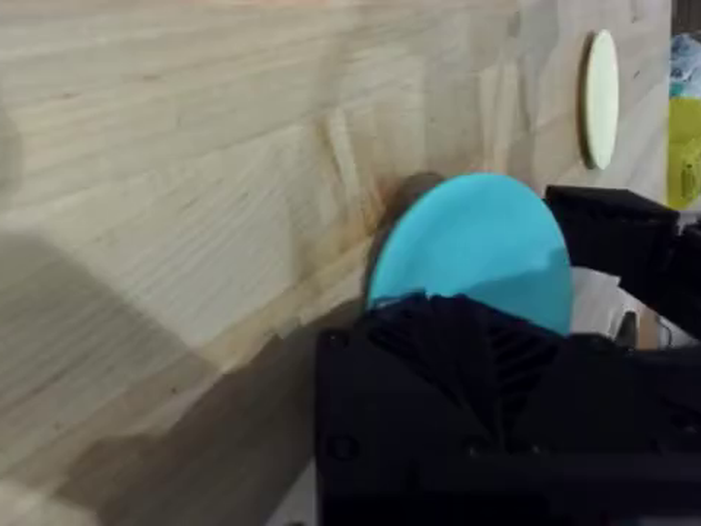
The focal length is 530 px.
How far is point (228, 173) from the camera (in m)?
0.14
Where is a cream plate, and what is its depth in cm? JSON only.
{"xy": [599, 100], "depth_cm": 45.5}
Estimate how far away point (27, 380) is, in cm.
10.3
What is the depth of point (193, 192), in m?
0.13
